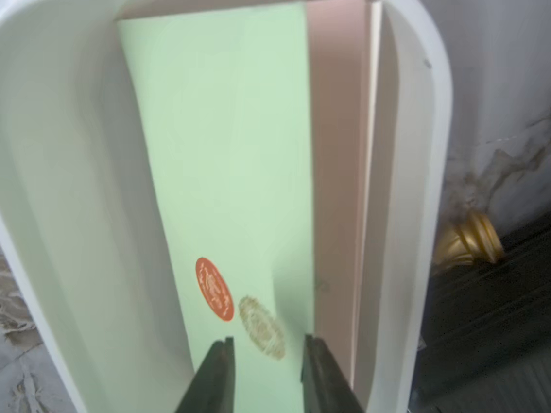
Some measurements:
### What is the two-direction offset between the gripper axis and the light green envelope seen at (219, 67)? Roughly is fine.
2 centimeters to the left and 7 centimeters up

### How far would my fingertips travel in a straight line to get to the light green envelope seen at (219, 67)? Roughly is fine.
8 centimeters

